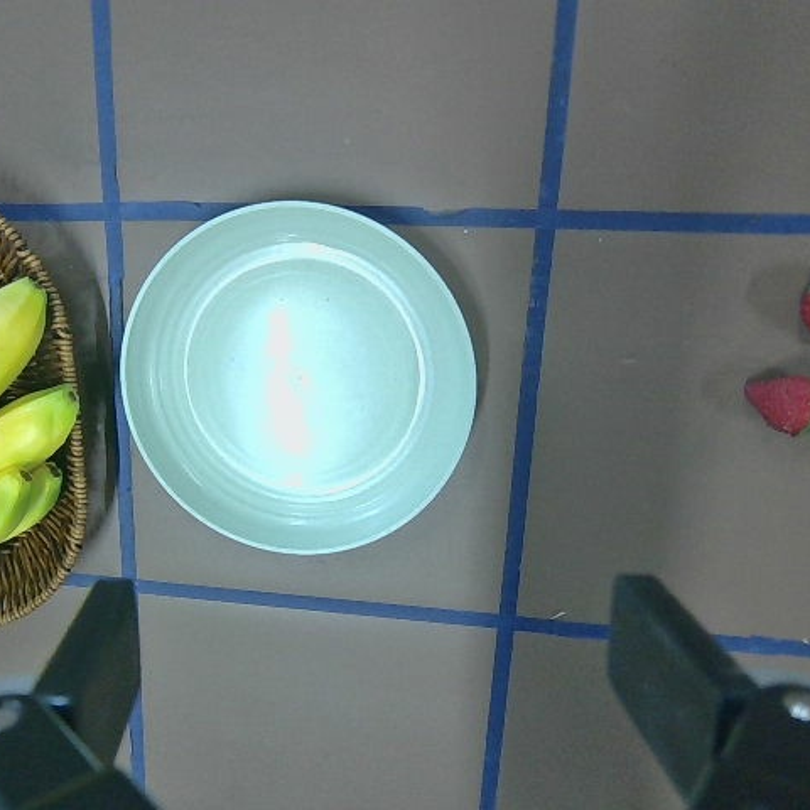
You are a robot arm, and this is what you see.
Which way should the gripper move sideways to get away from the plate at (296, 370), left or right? Right.
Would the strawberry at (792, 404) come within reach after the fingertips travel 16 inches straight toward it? Yes.
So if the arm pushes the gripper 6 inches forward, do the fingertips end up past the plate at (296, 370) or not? No.
